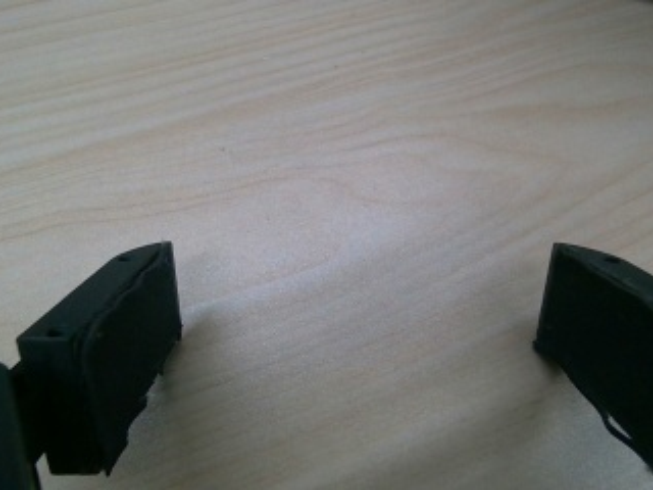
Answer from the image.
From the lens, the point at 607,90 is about 14 cm away.
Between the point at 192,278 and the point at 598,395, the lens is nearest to the point at 598,395.
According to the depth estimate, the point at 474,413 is 9 cm from the camera.
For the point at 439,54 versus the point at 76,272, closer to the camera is the point at 76,272.
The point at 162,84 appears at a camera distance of 14 cm.
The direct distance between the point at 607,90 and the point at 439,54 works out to 5 cm.
